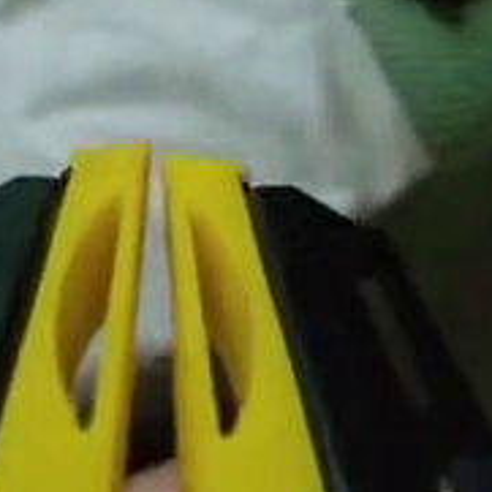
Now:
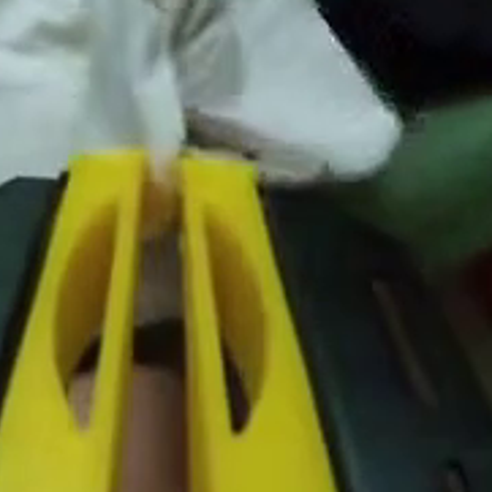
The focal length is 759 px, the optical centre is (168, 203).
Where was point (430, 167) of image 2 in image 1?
out of view
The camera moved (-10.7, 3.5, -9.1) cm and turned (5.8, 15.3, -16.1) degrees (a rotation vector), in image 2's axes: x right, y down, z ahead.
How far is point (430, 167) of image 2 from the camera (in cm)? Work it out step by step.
Match in image 1: out of view, so can't triangulate
Depth by eye ≈ 56.3 cm
